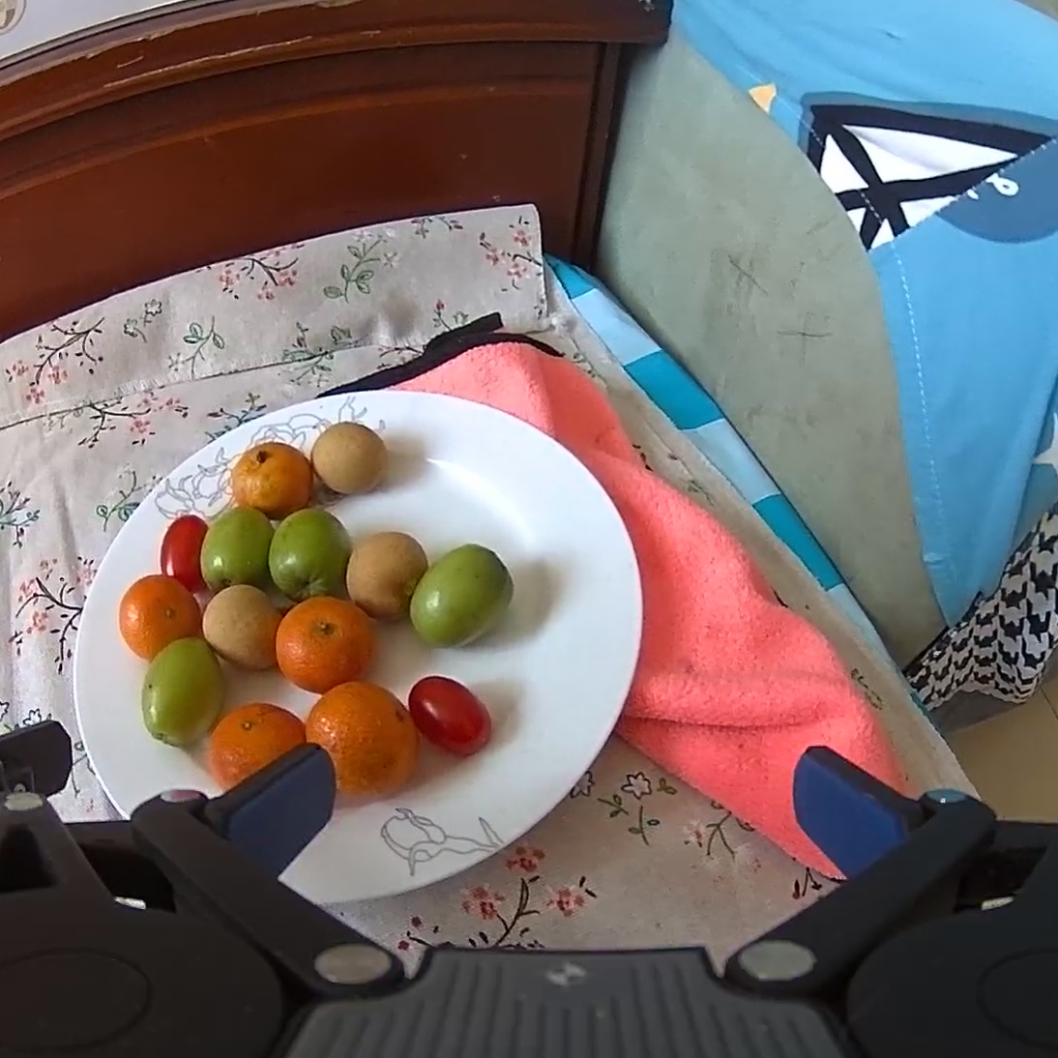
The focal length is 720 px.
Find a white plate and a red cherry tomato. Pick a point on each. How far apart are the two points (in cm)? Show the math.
White plate: at (474, 475), depth ≈ 27.3 cm
Red cherry tomato: at (447, 711), depth ≈ 20.5 cm
Offset in the image plane ≈ 7.8 cm
Depth offset = 27.3 − 20.5 = 6.8 cm
Total distance = √(offset in the image plane² + depth offset²) = √(7.8² + 6.8²) = 10.3 cm
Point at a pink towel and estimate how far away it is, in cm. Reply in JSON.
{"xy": [737, 685], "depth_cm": 21.7}
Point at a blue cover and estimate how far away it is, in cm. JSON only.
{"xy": [1038, 279], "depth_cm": 17.2}
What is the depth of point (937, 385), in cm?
22.1
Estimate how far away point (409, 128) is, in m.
0.319
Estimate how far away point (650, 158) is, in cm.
35.5
